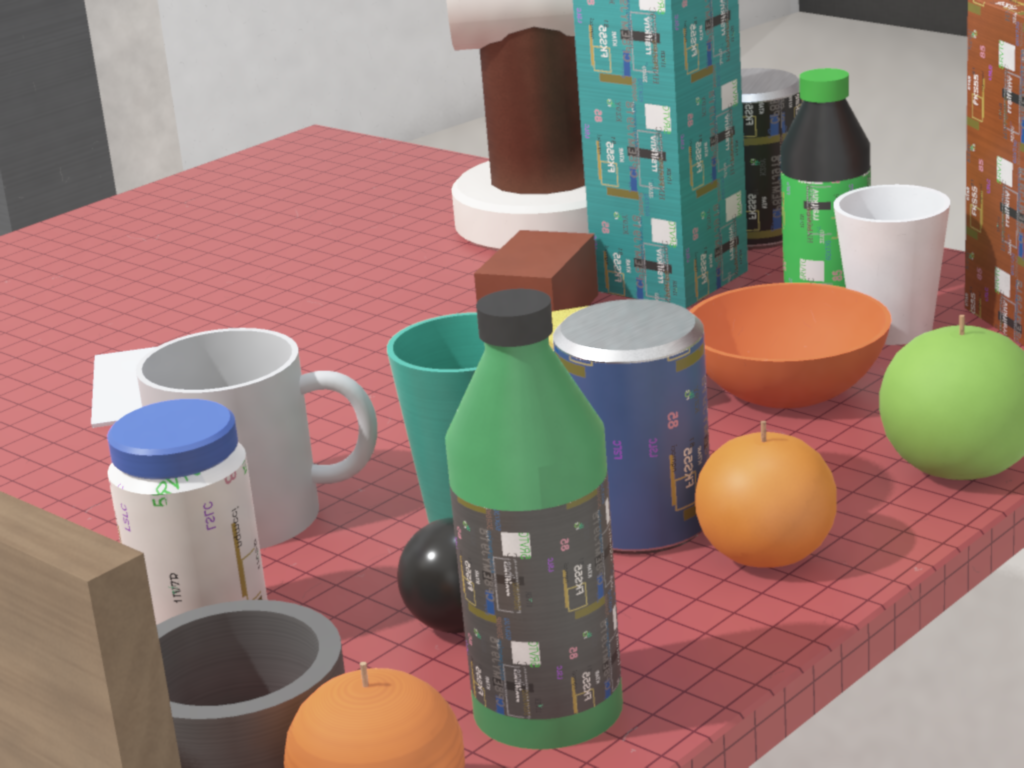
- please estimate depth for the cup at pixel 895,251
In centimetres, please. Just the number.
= 117.7
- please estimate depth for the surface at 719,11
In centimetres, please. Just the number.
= 125.2
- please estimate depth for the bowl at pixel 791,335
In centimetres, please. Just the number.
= 119.4
